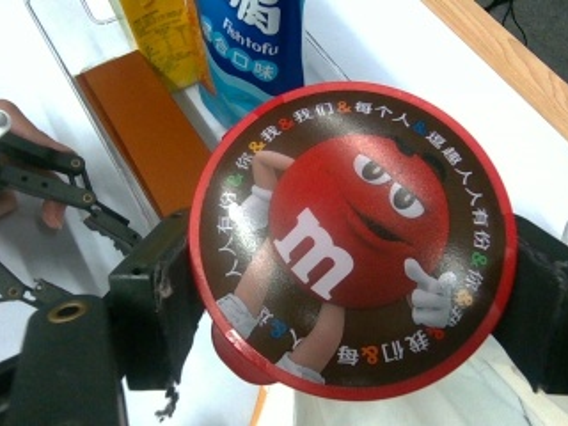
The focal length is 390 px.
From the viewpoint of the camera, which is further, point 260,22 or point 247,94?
point 247,94

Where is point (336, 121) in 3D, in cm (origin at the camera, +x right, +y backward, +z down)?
(1.1, -8.2, -2.0)

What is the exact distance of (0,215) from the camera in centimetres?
27.6

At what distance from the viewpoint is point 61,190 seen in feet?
0.764

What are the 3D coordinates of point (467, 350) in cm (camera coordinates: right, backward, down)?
(3.5, -7.1, 2.6)

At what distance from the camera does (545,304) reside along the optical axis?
6.7cm

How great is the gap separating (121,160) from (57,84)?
15.4 cm

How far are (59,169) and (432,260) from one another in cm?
23.9

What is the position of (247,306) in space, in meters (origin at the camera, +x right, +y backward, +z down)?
(-0.007, -0.076, 0.018)

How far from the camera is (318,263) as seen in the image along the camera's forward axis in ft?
0.251

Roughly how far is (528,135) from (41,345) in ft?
1.267

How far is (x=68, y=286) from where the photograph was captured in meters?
0.276

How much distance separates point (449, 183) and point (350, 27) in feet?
1.153

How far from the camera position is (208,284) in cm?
7.7

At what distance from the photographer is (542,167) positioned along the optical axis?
32.3 centimetres

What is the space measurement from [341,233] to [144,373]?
0.046 metres

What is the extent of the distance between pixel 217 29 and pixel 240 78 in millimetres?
30

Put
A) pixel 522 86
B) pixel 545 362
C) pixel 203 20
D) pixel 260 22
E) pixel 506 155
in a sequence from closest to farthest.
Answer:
pixel 545 362
pixel 260 22
pixel 203 20
pixel 506 155
pixel 522 86

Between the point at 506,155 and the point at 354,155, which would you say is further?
the point at 506,155

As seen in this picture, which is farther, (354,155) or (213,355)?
(213,355)

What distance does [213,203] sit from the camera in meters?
0.080

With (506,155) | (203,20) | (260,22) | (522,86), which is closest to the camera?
(260,22)

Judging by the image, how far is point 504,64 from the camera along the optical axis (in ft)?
1.290
